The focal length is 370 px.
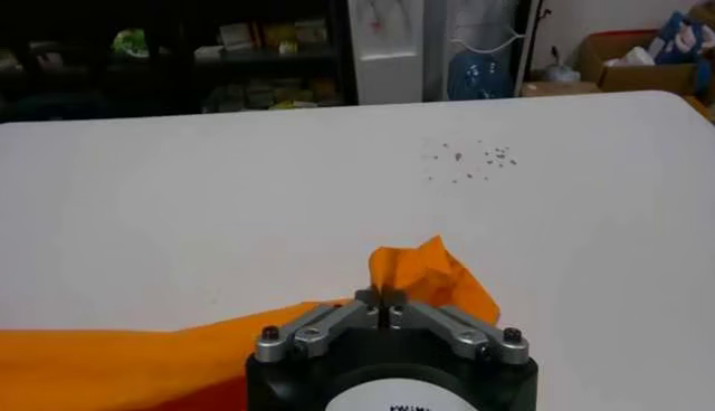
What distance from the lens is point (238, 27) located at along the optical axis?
177.6 cm

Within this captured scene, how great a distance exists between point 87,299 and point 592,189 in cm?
57.8

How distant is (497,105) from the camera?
57.7 centimetres

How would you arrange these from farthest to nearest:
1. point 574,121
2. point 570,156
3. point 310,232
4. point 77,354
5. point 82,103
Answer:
point 82,103 → point 574,121 → point 570,156 → point 310,232 → point 77,354

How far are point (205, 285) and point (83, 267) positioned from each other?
0.163 metres

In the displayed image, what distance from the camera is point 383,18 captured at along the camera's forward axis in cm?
148.4

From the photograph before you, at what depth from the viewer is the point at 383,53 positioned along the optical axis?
1577 millimetres

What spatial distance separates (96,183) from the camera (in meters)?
0.538

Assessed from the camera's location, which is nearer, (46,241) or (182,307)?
(182,307)

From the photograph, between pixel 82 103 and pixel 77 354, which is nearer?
pixel 77 354

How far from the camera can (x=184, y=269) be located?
40.4 cm

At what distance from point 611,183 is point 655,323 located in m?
0.183

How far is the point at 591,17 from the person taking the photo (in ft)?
5.816

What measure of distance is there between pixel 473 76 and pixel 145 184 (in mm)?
1476

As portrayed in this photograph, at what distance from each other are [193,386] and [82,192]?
1.338 ft

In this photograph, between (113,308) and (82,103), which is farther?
(82,103)

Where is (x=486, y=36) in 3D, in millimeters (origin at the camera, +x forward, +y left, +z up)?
(1821, -627, 870)

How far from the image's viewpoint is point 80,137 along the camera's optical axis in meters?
0.636

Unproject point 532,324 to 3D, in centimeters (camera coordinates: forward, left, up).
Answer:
(32.3, -15.1, -10.0)

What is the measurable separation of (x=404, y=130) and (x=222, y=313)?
0.358m

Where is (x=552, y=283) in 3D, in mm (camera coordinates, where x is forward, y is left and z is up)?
(349, -183, -69)

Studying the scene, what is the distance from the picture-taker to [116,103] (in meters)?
1.167

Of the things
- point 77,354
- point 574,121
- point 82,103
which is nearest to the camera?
point 77,354
